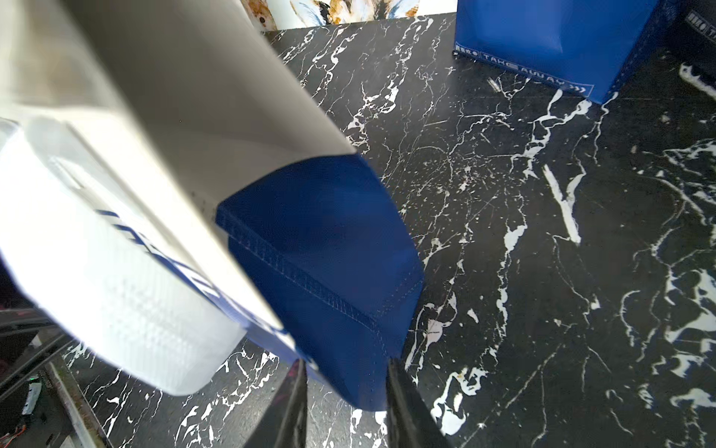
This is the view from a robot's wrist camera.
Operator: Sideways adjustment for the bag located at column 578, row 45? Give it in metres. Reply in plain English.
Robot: The arm's lateral step to align the jaws with the bag located at column 578, row 45 is 0.219 m right.
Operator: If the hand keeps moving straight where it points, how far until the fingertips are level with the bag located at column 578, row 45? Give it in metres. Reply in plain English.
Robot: Projected onto the approach axis, the distance from the fingertips to the bag located at column 578, row 45 comes to 0.226 m.
